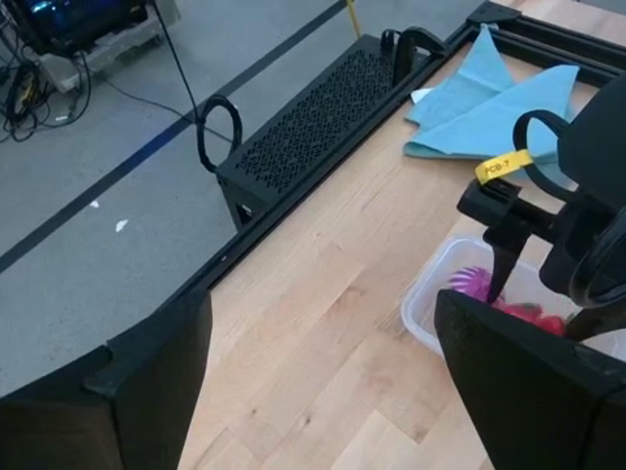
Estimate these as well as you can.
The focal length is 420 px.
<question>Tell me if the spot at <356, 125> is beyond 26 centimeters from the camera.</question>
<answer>Yes.</answer>
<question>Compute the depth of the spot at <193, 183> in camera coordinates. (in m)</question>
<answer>Around 1.701 meters.</answer>
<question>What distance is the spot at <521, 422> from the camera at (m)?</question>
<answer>Around 0.076 meters.</answer>
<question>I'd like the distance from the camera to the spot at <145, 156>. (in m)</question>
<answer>Around 1.811 meters.</answer>
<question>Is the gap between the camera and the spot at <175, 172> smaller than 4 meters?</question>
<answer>Yes.</answer>
